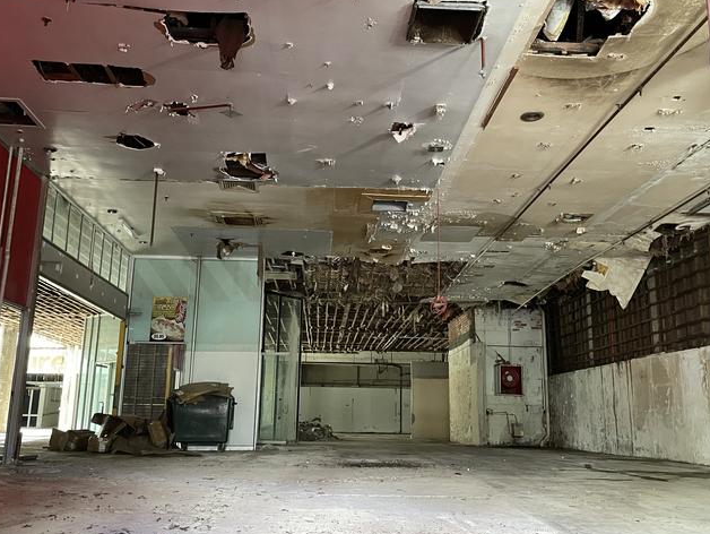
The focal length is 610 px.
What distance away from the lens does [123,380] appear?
961 cm

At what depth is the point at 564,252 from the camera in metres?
9.41

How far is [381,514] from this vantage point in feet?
12.2

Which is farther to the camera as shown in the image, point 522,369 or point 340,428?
point 340,428

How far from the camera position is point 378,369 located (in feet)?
90.4

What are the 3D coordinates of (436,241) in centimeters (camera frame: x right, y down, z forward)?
(118, -37, 876)

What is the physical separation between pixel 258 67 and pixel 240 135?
1.14 metres

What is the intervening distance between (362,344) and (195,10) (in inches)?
830

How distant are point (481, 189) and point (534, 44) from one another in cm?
275

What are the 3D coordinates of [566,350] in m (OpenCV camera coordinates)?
(4.53, 1.78, 12.95)

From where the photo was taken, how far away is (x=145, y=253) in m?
10.1

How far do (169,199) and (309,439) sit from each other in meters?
10.1

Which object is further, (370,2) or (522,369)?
(522,369)

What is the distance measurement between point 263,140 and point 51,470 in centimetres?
373

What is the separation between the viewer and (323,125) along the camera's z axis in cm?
508

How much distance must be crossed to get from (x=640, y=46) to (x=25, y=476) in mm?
5910

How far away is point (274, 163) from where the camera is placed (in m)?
5.95

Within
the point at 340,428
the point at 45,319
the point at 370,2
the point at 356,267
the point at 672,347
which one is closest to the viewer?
the point at 370,2

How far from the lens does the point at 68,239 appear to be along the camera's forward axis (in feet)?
25.7

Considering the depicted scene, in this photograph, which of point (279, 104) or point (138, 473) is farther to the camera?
point (138, 473)

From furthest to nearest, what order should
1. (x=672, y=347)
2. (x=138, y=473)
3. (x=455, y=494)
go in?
(x=672, y=347), (x=138, y=473), (x=455, y=494)

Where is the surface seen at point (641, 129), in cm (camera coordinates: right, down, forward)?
(256, -123, 541)

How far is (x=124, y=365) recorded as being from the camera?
31.7 feet
